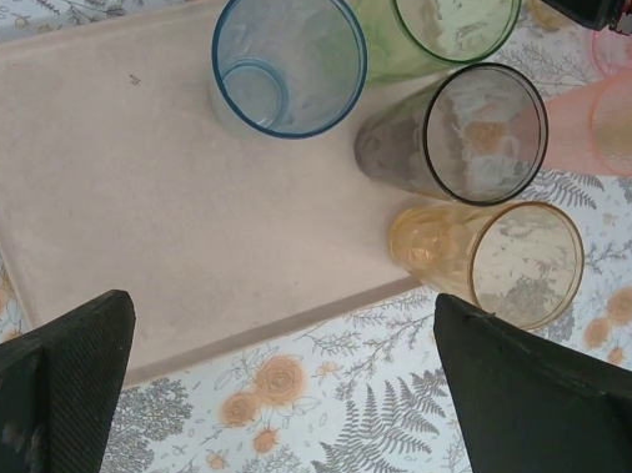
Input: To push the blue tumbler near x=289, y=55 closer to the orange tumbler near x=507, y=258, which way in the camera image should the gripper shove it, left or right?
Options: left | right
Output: right
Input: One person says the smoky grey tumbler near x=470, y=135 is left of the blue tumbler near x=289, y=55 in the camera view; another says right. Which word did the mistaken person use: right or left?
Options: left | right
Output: left
